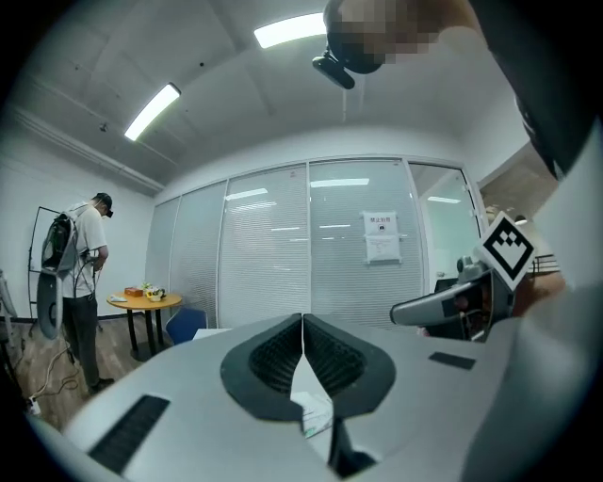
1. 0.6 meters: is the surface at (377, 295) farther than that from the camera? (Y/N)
Y.
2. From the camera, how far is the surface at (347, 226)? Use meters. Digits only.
1.38
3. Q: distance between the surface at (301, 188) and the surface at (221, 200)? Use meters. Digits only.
1.16
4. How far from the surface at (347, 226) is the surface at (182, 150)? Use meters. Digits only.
3.93
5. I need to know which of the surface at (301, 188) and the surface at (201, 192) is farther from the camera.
surface at (201, 192)
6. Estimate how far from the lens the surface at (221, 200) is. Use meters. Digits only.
1.82
